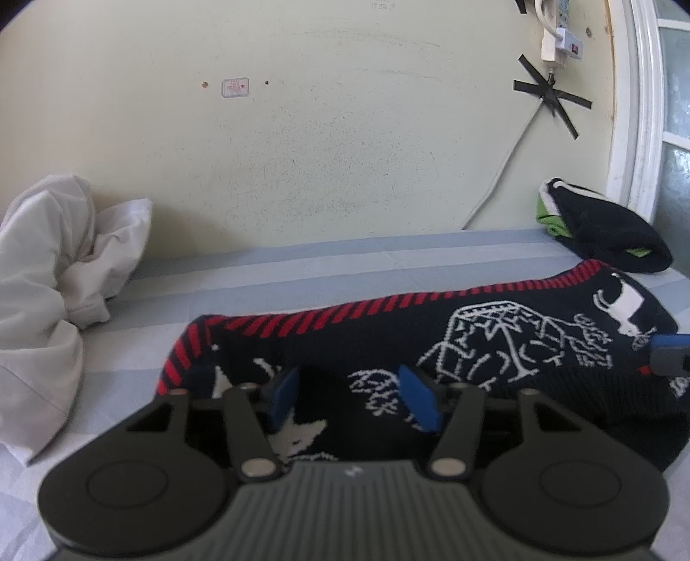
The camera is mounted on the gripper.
<question>Looking at this photo, what's the depth of pixel (178, 101)? Measure in millimeters. No need to be exact.</question>
<answer>around 358 mm</answer>
<question>What's the camera depth reading for pixel (565, 438)? Measure in millimeters. No need to be exact.</question>
<answer>around 57 mm</answer>
<question>Compare pixel (527, 121) with pixel (141, 241): which one is closer to the camera?</question>
<answer>pixel (141, 241)</answer>
<question>Which is farther out, pixel (485, 39) or pixel (559, 121)?</question>
<answer>pixel (559, 121)</answer>
<question>Has pixel (299, 269) got more than 630 mm of space between it and the camera?</question>
<answer>no</answer>
<question>Estimate how far pixel (141, 241) lies from pixel (559, 121) in the physical scene. Measure in millimeters. No need to be exact.</question>
<answer>around 743 mm</answer>
